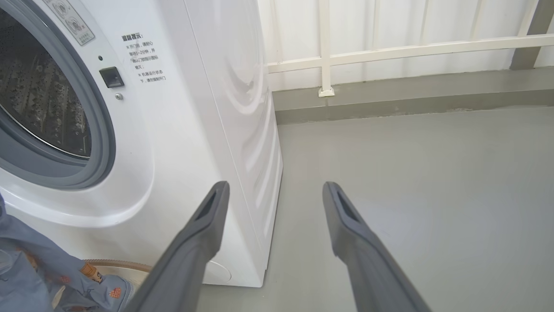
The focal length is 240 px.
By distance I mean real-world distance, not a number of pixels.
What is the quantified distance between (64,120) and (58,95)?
7.6 cm

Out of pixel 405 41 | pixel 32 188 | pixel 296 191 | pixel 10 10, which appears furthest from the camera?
pixel 405 41

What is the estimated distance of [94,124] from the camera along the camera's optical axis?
300mm

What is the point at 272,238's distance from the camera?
23.47 inches

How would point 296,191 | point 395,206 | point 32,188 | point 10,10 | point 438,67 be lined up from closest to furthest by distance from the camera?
1. point 10,10
2. point 32,188
3. point 395,206
4. point 296,191
5. point 438,67

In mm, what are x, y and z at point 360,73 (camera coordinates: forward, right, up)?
(1095, 385, 382)

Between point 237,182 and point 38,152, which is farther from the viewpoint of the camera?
point 38,152

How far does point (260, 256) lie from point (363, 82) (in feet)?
3.131

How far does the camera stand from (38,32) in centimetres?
23.4

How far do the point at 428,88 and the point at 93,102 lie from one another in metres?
1.114

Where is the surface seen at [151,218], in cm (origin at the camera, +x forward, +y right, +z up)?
(38.6, -20.9, -10.4)

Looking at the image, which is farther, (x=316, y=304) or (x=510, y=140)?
(x=510, y=140)

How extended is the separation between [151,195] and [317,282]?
1.204 feet

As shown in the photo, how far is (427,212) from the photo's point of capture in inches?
22.67

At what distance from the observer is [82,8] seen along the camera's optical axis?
0.218 m

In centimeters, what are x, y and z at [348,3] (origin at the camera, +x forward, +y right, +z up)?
(88.3, 27.4, 58.2)

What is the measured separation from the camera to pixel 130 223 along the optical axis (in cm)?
40.2

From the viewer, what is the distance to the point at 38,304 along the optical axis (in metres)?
0.283

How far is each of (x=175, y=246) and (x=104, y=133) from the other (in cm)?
32.2

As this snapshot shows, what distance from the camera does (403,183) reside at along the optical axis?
0.664m

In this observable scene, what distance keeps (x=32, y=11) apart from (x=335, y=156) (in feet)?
2.517

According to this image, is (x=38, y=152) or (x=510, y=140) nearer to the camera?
(x=38, y=152)

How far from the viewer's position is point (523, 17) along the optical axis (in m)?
0.839
